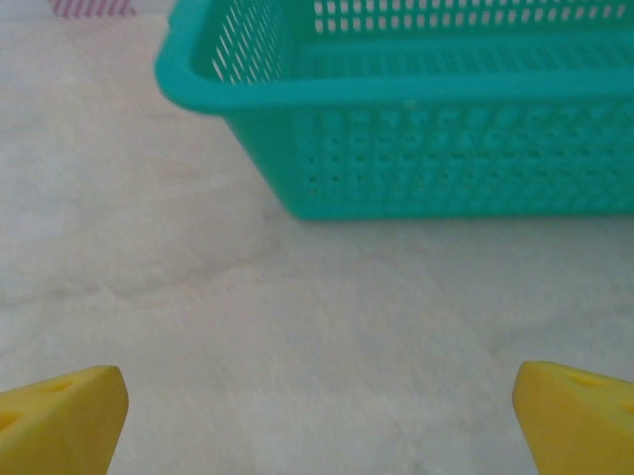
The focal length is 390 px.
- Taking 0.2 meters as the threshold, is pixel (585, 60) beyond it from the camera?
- Yes
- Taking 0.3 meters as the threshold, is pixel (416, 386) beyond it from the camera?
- No
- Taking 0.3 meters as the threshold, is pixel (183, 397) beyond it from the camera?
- No
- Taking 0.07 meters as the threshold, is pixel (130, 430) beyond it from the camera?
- Yes
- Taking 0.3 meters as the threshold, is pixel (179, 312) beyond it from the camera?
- No
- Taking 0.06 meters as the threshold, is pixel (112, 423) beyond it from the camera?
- Yes
